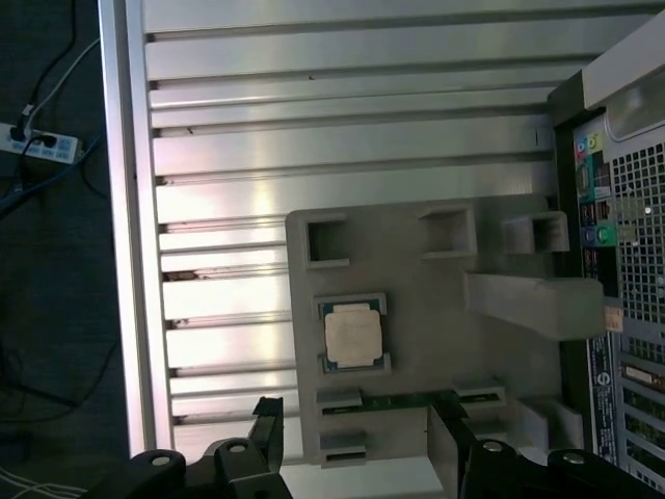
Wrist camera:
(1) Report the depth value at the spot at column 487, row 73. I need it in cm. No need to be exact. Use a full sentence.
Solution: From the viewpoint of this photo, the spot at column 487, row 73 is 34 cm away.
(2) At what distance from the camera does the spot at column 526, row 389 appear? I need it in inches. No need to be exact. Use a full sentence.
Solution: In camera coordinates, the spot at column 526, row 389 has a depth of 13 in.
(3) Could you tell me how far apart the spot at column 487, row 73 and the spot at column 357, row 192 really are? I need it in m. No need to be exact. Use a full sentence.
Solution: Between the spot at column 487, row 73 and the spot at column 357, row 192, the distance is 0.15 m.
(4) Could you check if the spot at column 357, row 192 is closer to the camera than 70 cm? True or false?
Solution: true
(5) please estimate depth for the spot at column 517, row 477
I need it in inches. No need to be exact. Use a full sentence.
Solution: The depth of the spot at column 517, row 477 is 4 in.
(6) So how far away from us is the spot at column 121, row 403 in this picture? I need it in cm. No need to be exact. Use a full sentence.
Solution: Looking through the camera, the spot at column 121, row 403 is about 113 cm away.
